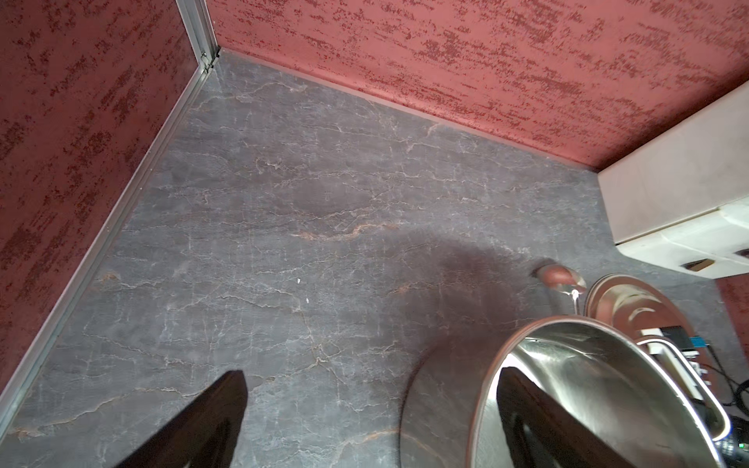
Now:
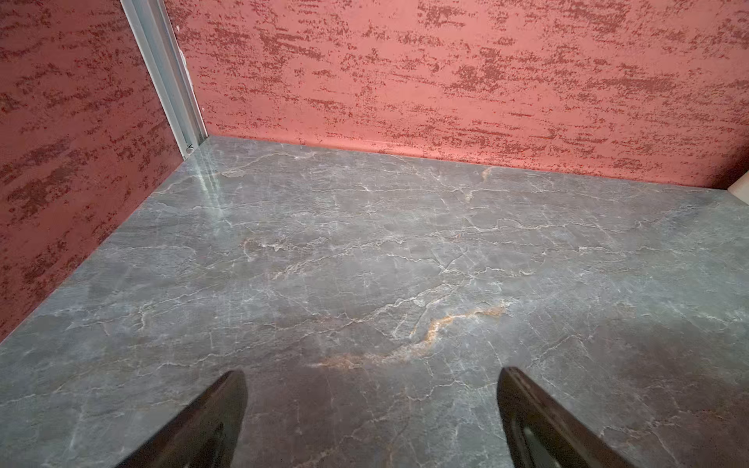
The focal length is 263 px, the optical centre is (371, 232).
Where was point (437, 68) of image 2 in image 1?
[409, 36]
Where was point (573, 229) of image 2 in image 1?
[467, 185]
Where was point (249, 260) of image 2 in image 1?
[260, 172]
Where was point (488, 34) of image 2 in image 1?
[451, 21]
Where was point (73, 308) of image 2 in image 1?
[167, 186]
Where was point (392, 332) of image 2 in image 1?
[335, 227]
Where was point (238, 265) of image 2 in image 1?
[254, 174]
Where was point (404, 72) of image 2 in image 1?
[383, 33]
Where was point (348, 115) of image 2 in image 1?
[336, 55]
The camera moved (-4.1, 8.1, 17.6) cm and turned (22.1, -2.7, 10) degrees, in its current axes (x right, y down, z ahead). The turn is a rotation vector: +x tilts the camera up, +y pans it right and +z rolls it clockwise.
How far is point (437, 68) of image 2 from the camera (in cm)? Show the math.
Same point in image 1: (409, 36)
Lens distortion: small, but non-square pixels can throw off triangulation
Depth ≈ 36.6 cm
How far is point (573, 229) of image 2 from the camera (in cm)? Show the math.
Same point in image 1: (467, 185)
Lens distortion: small
With the camera's turn undone = (467, 185) rotated by (-22.1, 2.7, -10) degrees = (480, 270)
Disparity in x = 480 - 573 = -93 px
Pixels from centre = 480 - 371 = 109 px
Depth = (focal length · move right - pixels from centre · move ahead) / disparity = (263 · (-4.1) - 109 · 17.6) / (-93) = (-1078.3 - 1918.4) / (-93) = -2996.7 / (-93) = 32.2 cm
